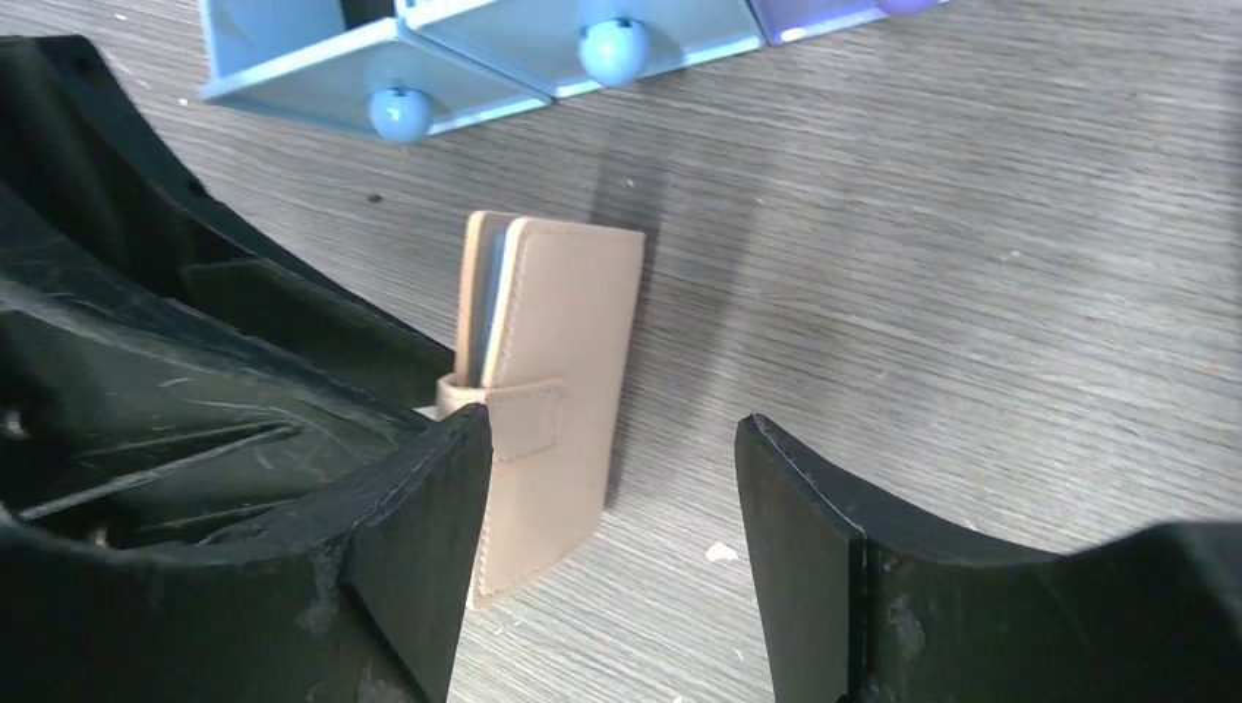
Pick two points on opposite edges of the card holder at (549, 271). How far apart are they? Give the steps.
Real size ≈ 10.9 cm
Edge pixels: (495, 601), (557, 221)
Size in pixels = √((557 − 495)² + (601 − 221)²) = 385 px
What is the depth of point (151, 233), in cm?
14.5
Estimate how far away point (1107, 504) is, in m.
0.18
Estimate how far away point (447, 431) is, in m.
0.12
